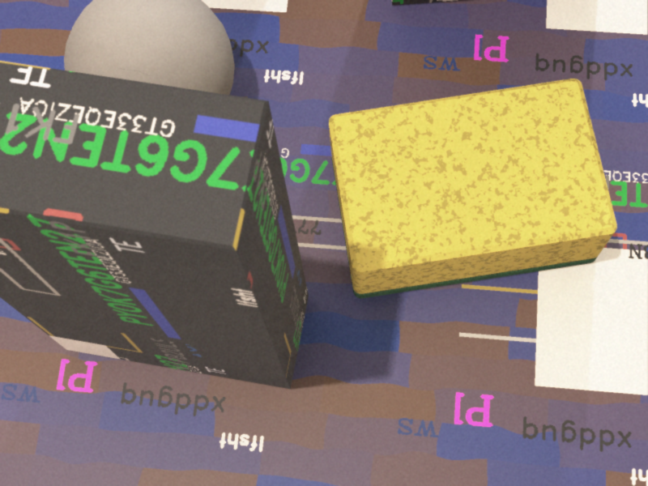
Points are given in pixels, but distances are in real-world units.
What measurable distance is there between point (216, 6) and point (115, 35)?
8.7 cm

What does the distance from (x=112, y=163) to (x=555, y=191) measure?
0.643 ft

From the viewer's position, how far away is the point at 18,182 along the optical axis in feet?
0.815

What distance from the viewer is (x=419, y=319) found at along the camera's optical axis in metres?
0.419

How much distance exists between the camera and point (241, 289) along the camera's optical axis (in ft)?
0.904

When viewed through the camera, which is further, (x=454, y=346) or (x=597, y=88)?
(x=597, y=88)

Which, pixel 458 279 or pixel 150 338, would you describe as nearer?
pixel 150 338

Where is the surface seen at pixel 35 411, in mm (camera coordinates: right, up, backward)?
(-113, -66, -413)

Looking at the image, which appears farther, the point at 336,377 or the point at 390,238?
the point at 336,377

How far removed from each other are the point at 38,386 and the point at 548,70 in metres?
0.248

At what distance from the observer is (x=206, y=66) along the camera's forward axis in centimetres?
39.8

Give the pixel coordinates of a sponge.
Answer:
(470, 188)

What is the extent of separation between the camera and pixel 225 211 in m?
0.244

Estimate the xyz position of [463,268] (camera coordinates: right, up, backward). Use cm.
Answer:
(5.3, -1.0, -40.2)

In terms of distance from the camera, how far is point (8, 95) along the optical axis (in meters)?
0.256

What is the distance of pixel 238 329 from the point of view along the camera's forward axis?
323 mm

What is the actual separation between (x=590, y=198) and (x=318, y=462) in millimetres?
142

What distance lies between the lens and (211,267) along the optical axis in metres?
0.260
